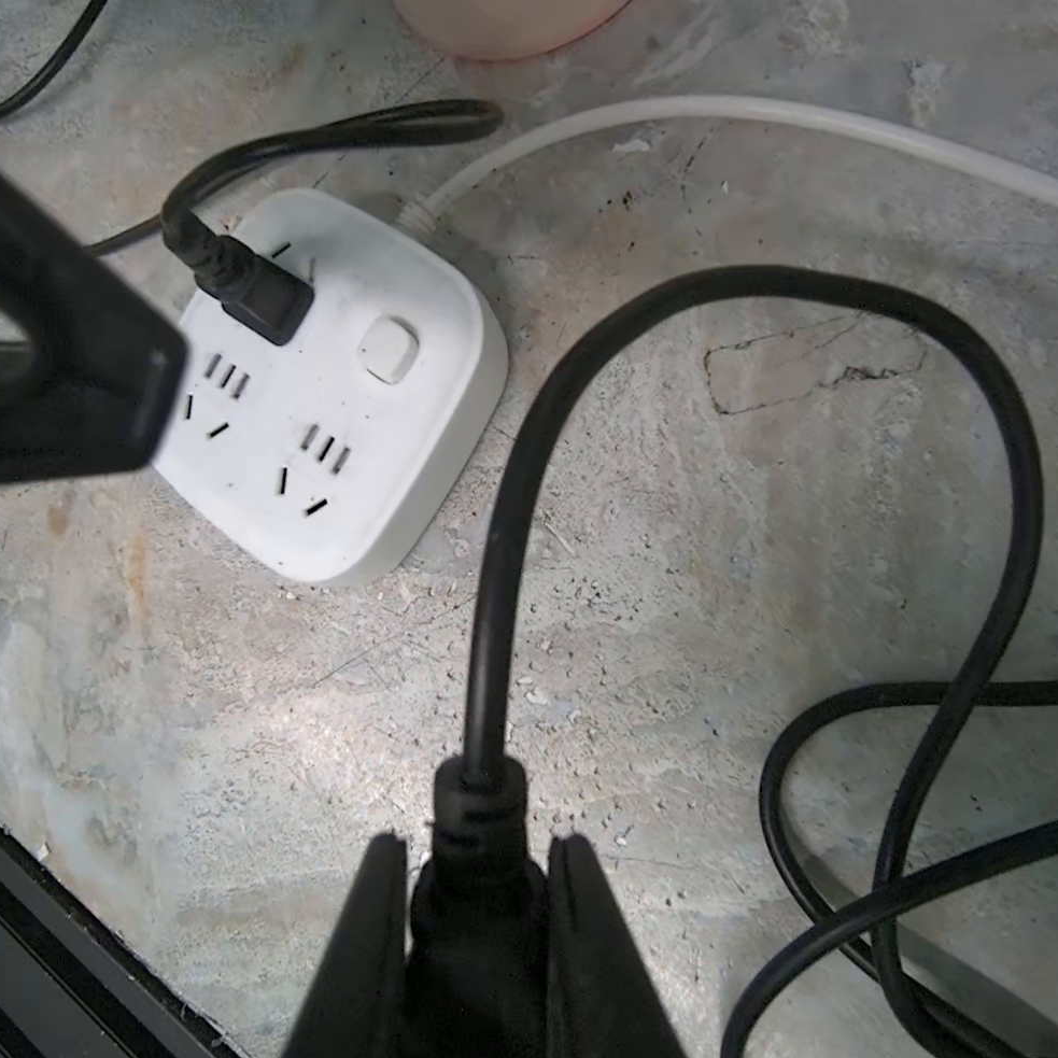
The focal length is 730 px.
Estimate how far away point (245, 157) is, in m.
0.269
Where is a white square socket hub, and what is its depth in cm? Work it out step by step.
Location: (327, 431)
Endpoints: (231, 538), (416, 240)
Size in the image = sqrt((416 - 231)**2 + (538 - 240)**2) = 351 px
Physical size ~ 9.8 cm
Depth = focal length * physical size / size in the image = 730 * 9.8 / 351 = 20.4 cm
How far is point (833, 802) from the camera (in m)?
0.184
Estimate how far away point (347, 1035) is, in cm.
6.7
